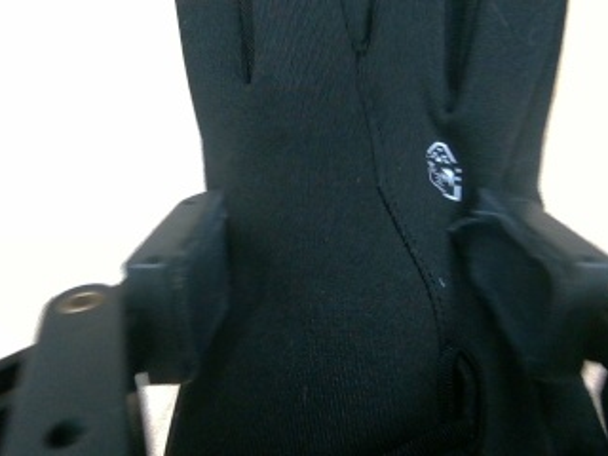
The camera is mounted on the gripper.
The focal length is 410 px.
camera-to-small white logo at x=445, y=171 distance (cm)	11.1
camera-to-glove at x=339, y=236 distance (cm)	10.4
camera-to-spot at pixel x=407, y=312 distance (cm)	9.7
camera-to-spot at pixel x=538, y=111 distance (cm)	11.1
